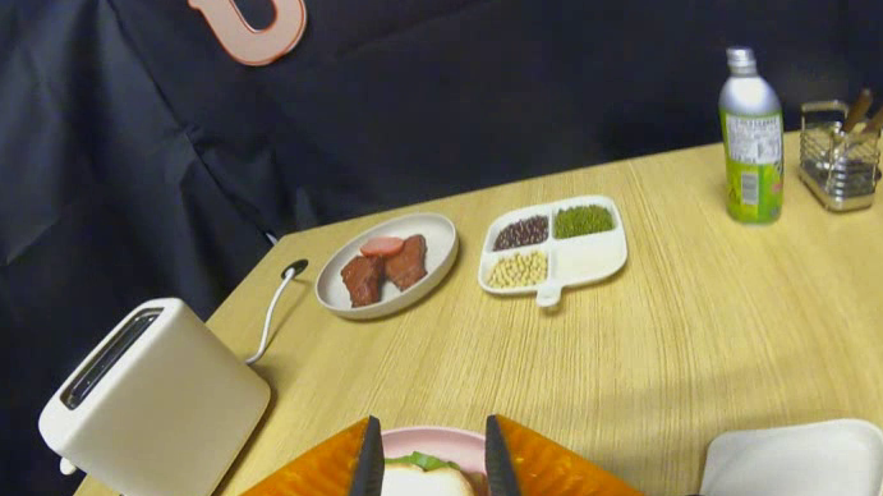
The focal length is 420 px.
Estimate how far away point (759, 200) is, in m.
0.316
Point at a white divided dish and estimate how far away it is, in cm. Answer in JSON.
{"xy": [587, 256], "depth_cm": 40.9}
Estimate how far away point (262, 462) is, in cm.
33.8
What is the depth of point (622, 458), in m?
0.228
